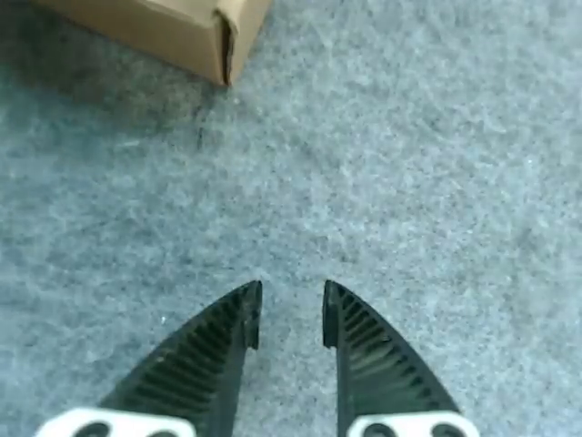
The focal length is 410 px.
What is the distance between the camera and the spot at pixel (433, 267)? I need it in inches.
5.6 in
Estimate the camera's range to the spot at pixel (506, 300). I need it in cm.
14.4 cm
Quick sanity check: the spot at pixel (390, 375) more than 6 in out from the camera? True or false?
false
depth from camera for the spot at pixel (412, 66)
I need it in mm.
148 mm
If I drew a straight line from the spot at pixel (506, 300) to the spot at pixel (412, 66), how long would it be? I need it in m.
0.090 m
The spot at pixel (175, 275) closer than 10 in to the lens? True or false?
true
